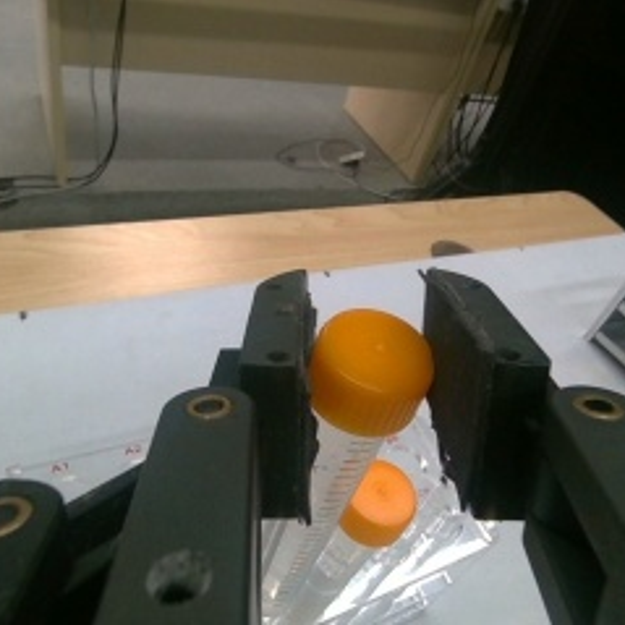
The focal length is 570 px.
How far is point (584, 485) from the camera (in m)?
0.061
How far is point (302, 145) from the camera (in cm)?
204.4
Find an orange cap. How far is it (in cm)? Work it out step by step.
Location: (375, 519)
Opposite edges: (362, 541), (401, 473)
Size in pixels = √((401 - 362)² + (541 - 473)²) = 78 px
Real size ≈ 2.0 cm
Distance = focal length · real size / size in pixels = 570 · 2.0 / 78 = 14.6 cm
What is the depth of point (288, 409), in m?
0.077
